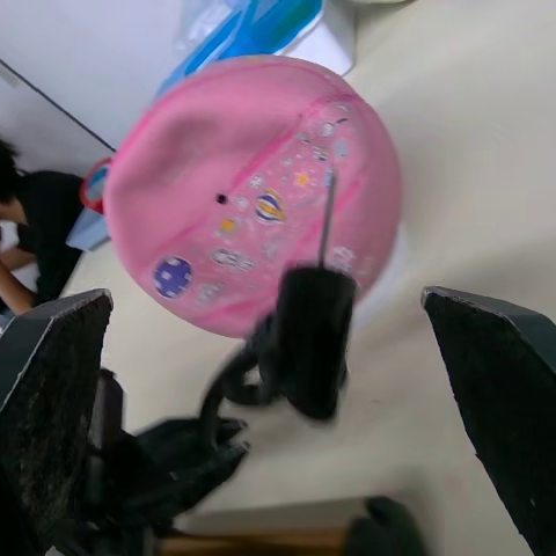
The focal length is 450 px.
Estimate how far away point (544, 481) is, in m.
0.066
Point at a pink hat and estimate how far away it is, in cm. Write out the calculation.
Location: (216, 196)
Opposite edges: (114, 241), (391, 141)
Span in pixels = √((391 - 114)² + (241 - 141)²) = 294 px
True span ≈ 16.9 cm
Distance = focal length × true span / span in pixels = 450 × 16.9 / 294 = 25.9 cm
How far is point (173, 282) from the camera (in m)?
0.268
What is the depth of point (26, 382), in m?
0.063
